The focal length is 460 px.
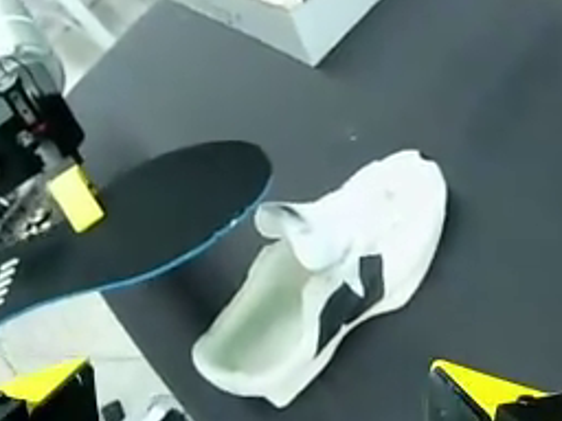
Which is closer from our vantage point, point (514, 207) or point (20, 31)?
point (20, 31)

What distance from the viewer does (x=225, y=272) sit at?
1.699ft

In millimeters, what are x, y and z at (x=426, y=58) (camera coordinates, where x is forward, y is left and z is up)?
(535, -182, 188)

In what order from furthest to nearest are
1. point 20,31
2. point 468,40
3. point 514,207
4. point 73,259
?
point 468,40
point 514,207
point 20,31
point 73,259

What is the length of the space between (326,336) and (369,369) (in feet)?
0.24

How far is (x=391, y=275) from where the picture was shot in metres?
0.41

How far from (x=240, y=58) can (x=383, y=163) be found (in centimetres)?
31.1

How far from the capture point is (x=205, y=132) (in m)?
0.61

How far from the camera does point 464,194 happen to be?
456 mm

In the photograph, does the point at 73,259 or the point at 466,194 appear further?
the point at 466,194

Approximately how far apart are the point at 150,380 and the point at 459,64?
4.119 feet

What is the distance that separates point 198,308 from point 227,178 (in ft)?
0.82

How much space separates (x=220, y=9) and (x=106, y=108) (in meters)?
0.25

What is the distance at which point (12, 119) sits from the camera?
31.1 centimetres

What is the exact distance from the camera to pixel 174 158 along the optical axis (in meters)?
0.33

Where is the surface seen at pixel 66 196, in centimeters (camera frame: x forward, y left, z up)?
(28.6, 14.2, 0.9)

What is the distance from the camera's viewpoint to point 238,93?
2.031 feet

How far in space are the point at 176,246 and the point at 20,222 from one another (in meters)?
1.91

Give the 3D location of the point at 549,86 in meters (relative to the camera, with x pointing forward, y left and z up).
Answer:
(0.463, -0.314, 0.143)

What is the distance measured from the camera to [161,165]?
0.32m

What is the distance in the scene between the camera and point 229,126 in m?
0.60

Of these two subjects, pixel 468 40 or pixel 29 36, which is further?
pixel 468 40

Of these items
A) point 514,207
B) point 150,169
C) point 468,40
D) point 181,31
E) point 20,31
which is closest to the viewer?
point 150,169
